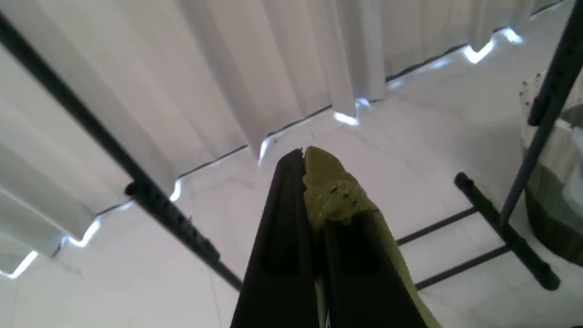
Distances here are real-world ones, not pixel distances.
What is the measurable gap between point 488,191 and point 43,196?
1528 mm

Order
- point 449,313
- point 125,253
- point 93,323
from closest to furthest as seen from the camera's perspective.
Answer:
point 449,313, point 93,323, point 125,253

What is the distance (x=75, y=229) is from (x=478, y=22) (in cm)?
178.3

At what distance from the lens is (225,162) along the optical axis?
4.876ft

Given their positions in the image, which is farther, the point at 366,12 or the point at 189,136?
the point at 189,136

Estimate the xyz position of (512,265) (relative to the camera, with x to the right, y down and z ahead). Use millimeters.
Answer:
(611, 281, 1003)

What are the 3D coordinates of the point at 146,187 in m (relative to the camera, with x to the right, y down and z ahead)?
(-0.214, 0.034, 0.520)

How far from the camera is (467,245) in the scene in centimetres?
106.5

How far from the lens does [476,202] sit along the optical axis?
1.12 metres

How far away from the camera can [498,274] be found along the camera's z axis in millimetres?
998

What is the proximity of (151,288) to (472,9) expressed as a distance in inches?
61.88

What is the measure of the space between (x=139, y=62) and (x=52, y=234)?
2.691 ft

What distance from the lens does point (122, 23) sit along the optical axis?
3.247 ft

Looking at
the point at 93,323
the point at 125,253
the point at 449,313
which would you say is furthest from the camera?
the point at 125,253

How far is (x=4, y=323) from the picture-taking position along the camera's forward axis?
1.27 metres

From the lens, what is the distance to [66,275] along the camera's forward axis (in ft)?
4.38

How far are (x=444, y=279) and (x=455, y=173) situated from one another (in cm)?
37.3

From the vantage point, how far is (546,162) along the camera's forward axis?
799 millimetres

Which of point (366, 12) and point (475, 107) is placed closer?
point (366, 12)

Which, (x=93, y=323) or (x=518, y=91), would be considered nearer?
(x=93, y=323)

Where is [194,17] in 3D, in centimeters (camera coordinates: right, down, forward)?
(-27.7, -42.1, 102.2)

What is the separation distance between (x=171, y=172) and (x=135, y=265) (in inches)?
14.94

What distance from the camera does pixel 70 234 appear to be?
136.4 centimetres
